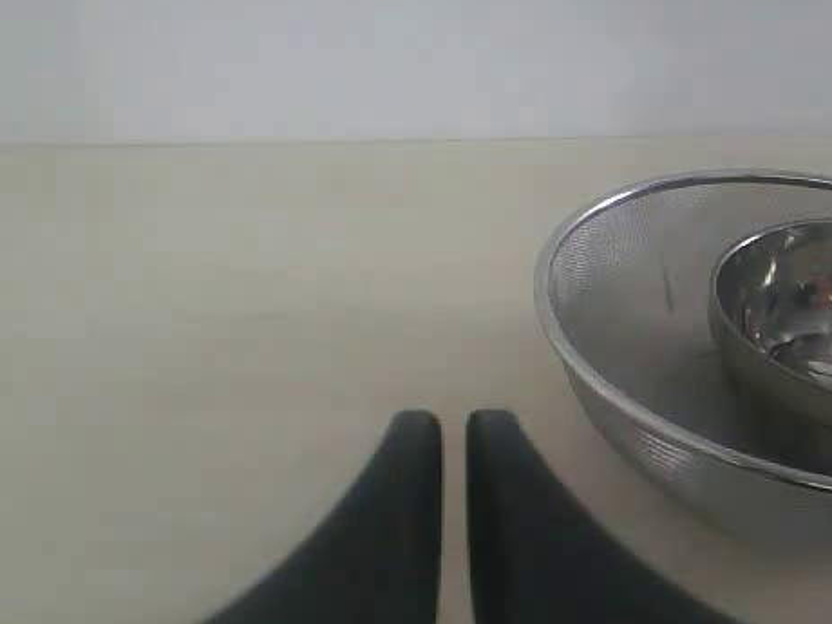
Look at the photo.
remaining end effector advance to the strainer at x=624, y=310?
A: 31.2 in
B: 14.9 in
C: 21.6 in
D: 10.3 in
D
Which way is the strainer at x=624, y=310, left or right of the gripper jaws?
A: left
B: right
B
